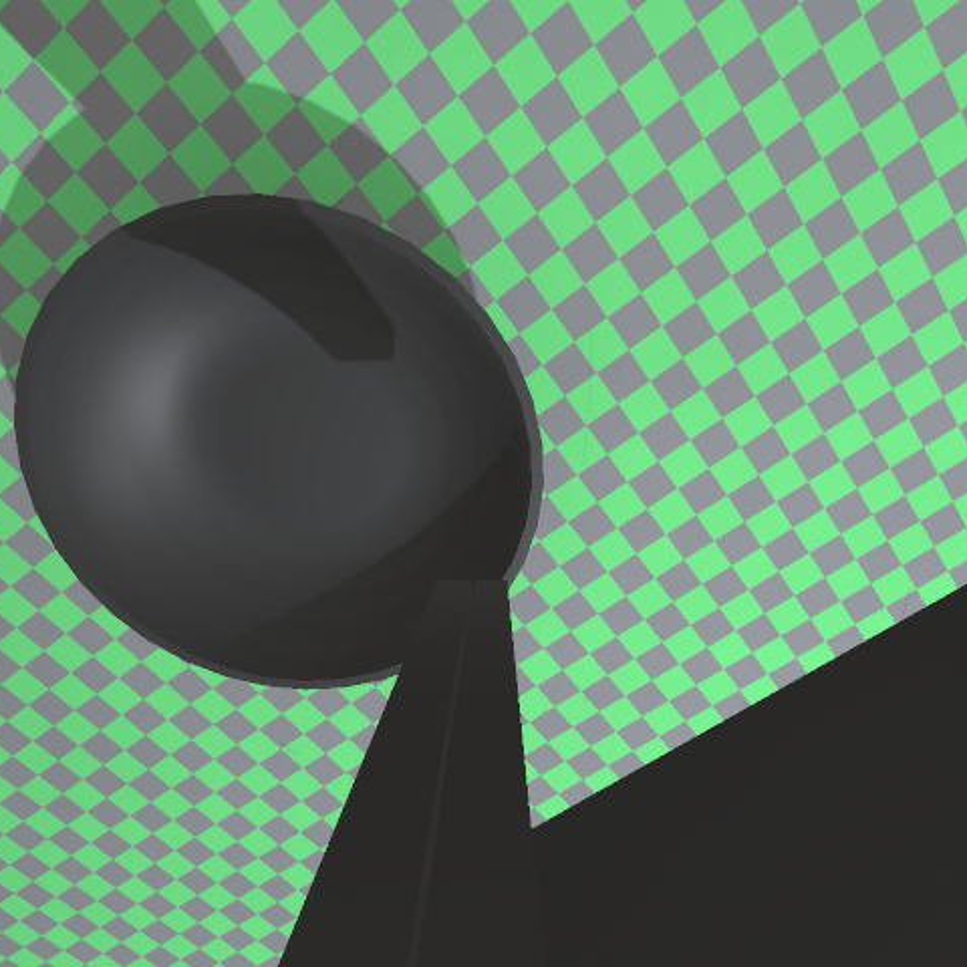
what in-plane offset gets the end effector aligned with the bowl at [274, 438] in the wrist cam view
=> 60 mm left, then 17 mm up.
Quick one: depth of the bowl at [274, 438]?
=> Approximately 185 mm.
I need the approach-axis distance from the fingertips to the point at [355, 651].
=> Approximately 36 mm.
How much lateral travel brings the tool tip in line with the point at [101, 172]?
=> 96 mm left.
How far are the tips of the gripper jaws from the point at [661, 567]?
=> Approximately 88 mm.
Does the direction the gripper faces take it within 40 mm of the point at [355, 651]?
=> Nope.
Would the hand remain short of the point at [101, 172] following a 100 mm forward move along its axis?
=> Nope.
